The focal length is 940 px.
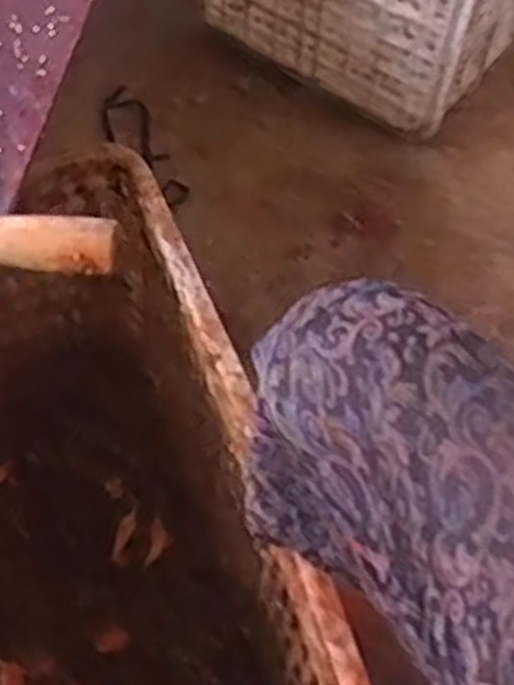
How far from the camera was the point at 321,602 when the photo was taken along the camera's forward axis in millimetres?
537

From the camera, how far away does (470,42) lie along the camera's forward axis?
978mm

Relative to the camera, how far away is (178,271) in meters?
0.646

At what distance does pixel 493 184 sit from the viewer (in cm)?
106.3

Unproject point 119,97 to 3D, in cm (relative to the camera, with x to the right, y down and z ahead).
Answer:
(-16.4, -29.3, 109.5)

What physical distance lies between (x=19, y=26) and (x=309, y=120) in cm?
47.7

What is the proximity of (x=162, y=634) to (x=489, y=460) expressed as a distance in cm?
45.1

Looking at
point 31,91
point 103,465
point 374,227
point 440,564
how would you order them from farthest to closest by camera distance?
1. point 374,227
2. point 103,465
3. point 31,91
4. point 440,564

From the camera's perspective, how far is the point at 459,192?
41.26 inches

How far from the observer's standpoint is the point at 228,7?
1.096m

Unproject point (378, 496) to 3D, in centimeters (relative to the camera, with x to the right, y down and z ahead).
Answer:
(5.1, 6.5, 43.2)

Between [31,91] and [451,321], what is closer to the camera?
[451,321]

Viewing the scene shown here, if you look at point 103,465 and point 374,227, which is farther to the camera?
point 374,227

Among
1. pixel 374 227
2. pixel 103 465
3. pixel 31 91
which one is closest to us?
pixel 31 91

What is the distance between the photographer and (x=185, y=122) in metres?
1.082

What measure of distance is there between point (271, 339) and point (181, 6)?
0.793m

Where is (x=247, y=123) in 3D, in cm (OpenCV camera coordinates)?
(-1.0, -25.5, 107.8)

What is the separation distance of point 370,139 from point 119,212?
1.443 feet

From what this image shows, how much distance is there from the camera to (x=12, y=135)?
60.4 centimetres

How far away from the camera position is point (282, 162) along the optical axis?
1.048 m

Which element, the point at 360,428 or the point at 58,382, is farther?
the point at 58,382

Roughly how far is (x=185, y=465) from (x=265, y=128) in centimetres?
42.0

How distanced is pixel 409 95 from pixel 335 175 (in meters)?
0.121
